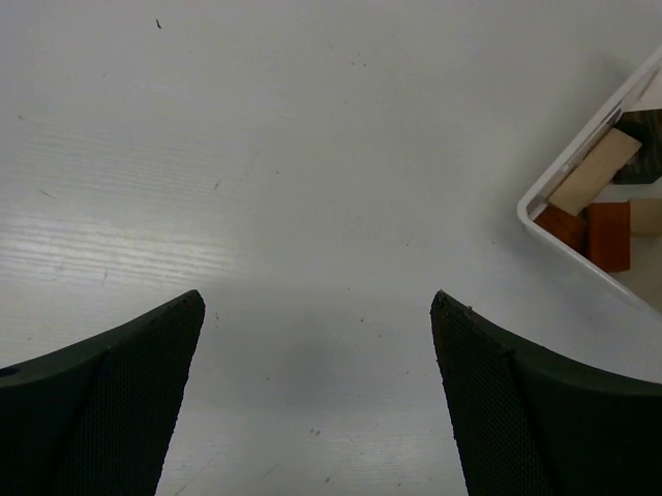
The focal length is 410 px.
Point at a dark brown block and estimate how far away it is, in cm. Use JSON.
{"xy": [564, 226], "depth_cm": 37.0}
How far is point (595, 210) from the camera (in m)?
0.352
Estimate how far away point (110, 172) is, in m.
0.297
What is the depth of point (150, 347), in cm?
10.7
